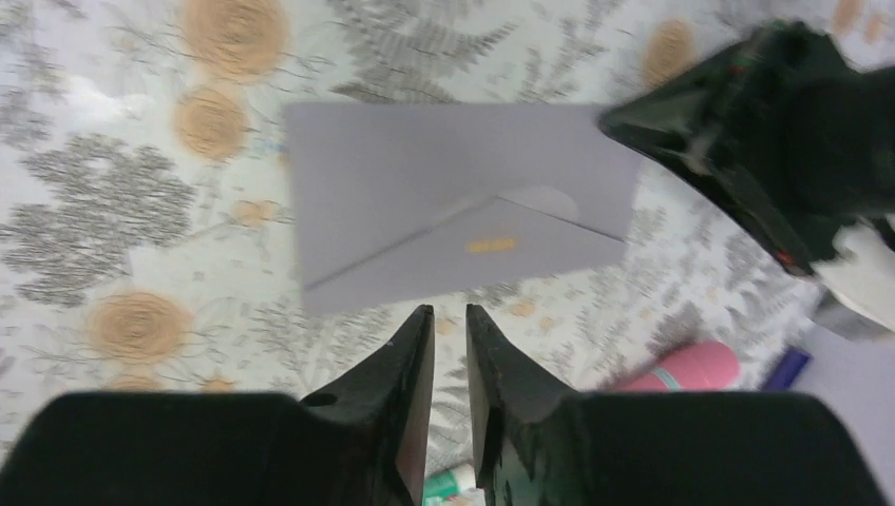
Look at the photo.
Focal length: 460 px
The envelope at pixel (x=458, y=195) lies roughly five inches from the fingertips.
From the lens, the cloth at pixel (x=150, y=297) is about nine inches away.
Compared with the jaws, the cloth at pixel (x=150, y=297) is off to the left.
